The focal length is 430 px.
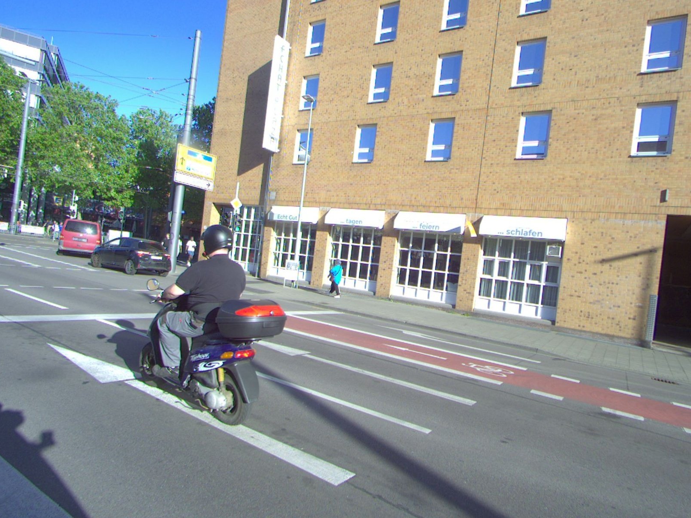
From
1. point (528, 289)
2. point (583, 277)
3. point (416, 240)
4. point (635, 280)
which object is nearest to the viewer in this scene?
point (635, 280)

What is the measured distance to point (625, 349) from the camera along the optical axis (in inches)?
493

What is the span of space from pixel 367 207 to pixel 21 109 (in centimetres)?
5222

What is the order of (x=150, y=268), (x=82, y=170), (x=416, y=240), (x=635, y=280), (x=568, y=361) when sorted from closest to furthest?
(x=568, y=361) → (x=635, y=280) → (x=150, y=268) → (x=416, y=240) → (x=82, y=170)

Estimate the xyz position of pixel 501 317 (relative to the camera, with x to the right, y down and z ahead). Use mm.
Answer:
(6078, 2203, 16154)

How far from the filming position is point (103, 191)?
193 ft

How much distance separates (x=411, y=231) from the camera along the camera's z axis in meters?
18.4

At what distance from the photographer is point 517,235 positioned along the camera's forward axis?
15696 mm

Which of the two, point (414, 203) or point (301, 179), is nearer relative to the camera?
point (414, 203)

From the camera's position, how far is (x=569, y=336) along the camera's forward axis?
46.3ft

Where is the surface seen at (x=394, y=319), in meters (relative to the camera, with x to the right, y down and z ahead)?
(1.61, 1.89, 13.71)

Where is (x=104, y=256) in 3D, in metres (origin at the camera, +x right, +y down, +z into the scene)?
(-10.43, -0.09, 19.27)

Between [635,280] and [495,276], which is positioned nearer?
[635,280]

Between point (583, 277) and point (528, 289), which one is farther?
point (528, 289)

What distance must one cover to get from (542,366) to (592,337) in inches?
270

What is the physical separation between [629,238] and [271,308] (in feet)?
48.3

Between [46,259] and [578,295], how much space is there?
2288 centimetres

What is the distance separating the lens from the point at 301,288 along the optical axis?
21.0m

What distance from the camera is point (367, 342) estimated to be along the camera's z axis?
912 cm

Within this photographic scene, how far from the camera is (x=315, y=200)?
21.9 metres

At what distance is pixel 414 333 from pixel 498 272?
6746 mm

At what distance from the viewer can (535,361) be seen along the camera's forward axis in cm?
960

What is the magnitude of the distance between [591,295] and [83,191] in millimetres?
63432
